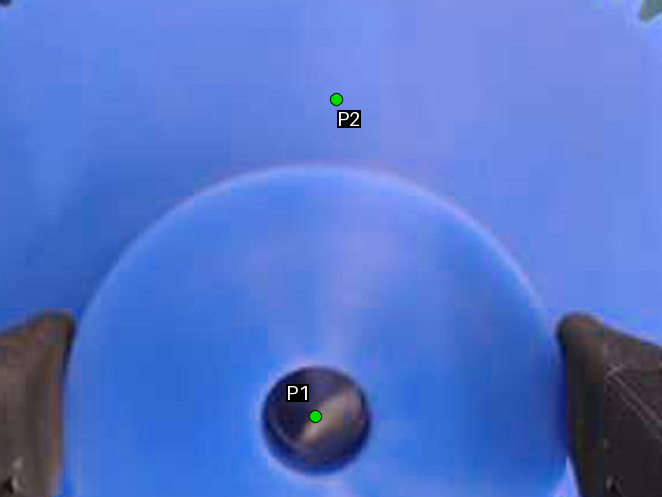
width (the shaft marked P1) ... 0.4 in
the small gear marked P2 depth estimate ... 6.4 in
